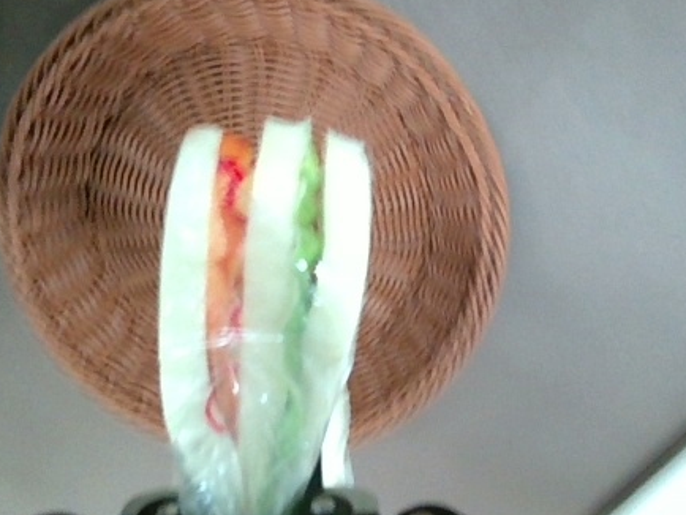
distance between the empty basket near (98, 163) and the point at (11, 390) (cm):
19.7
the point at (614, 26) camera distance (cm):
35.8
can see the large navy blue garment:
no
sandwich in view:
yes
